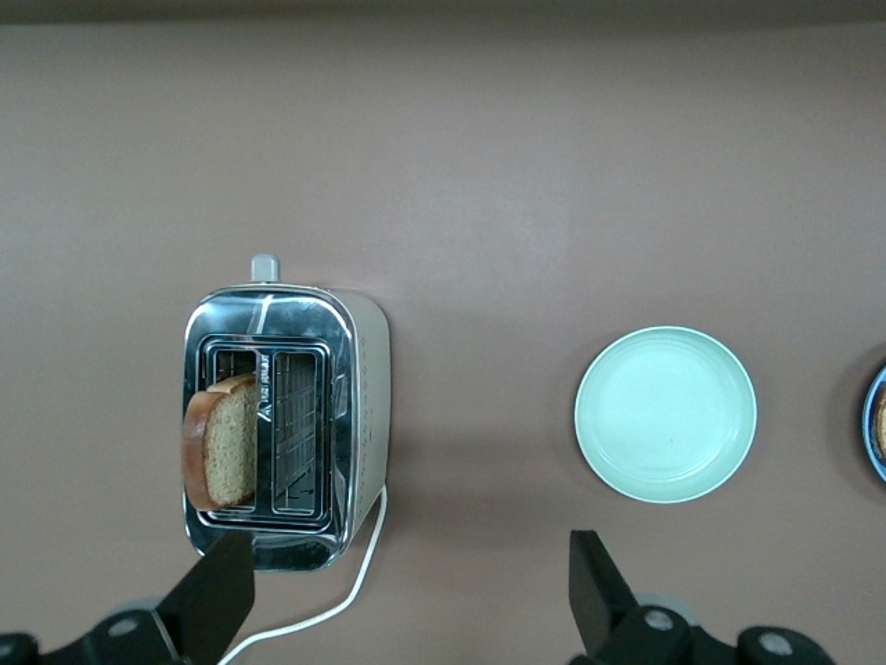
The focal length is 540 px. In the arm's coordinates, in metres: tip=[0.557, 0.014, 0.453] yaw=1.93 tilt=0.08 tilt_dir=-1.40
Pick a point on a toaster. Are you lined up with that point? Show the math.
Toaster: pixel (314, 345)
Where the gripper would land: (470, 362)
Offset right in the picture ≈ -0.123 m
Offset up in the picture ≈ 0.038 m
Picture right, in the arm's axes = (cos(yaw), sin(yaw)) = (cos(1.93), sin(1.93)) = (-0.352, 0.936)
Picture up, in the arm's axes = (-sin(yaw), cos(yaw)) = (-0.936, -0.352)
Move = offset right × picture right + offset up × picture up = -0.123 × (-0.352, 0.936) + 0.038 × (-0.936, -0.352) = (0.008, -0.129) m
Target = tip + move = (0.557, 0.014) + (0.008, -0.129) = (0.565, -0.115) m
Length of the move = √(0.008² + (-0.129)²) = 0.129 m
Lined up (within 0.02 m)? 0.129 ≥ 0.02, so no
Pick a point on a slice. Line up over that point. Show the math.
Slice: pixel (219, 444)
Where the gripper would land: (470, 362)
Offset right in the picture ≈ -0.193 m
Offset up in the picture ≈ -0.037 m
Picture right, in the arm's axes = (cos(yaw), sin(yaw)) = (cos(1.93), sin(1.93)) = (-0.352, 0.936)
Picture up, in the arm's axes = (-sin(yaw), cos(yaw)) = (-0.936, -0.352)
Move = offset right × picture right + offset up × picture up = -0.193 × (-0.352, 0.936) + (-0.037) × (-0.936, -0.352) = (0.103, -0.168) m
Target = tip + move = (0.557, 0.014) + (0.103, -0.168) = (0.660, -0.154) m
Length of the move = √(0.103² + (-0.168)²) = 0.197 m
Lined up before moving (within 0.02 m)? 0.197 ≥ 0.02, so no
